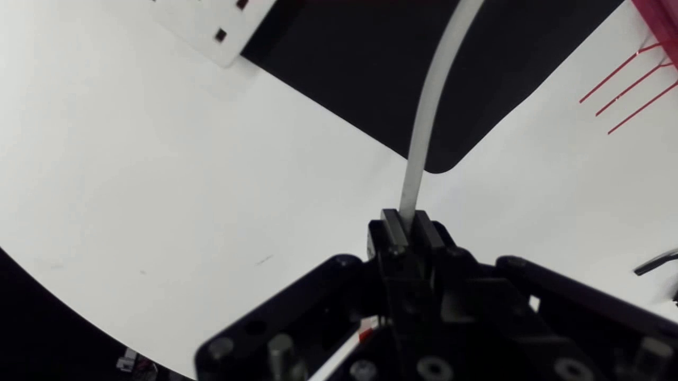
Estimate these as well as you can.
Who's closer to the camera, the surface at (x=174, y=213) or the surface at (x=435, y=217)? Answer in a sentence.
The nearer to the camera, of the surface at (x=174, y=213) and the surface at (x=435, y=217), is the surface at (x=174, y=213).
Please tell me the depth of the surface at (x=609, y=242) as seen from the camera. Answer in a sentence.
The distance between the lens and the surface at (x=609, y=242) is 42.1 cm.
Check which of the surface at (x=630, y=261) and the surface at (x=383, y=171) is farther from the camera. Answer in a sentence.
Of the pair the surface at (x=630, y=261) and the surface at (x=383, y=171), the one farther out is the surface at (x=630, y=261).
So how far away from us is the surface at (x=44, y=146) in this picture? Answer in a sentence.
The range from the camera to the surface at (x=44, y=146) is 25.9 cm.
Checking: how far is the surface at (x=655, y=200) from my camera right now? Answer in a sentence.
Seen from the camera, the surface at (x=655, y=200) lies at a depth of 38.9 cm.
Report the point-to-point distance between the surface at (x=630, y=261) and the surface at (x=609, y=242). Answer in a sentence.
The distance separating the surface at (x=630, y=261) and the surface at (x=609, y=242) is roughly 6.3 cm.
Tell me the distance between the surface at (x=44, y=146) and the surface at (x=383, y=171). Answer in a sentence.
Taking depth into account, the surface at (x=44, y=146) and the surface at (x=383, y=171) are 25.7 cm apart.
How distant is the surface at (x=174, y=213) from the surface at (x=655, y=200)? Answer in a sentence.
The distance of the surface at (x=655, y=200) from the surface at (x=174, y=213) is about 48.8 cm.
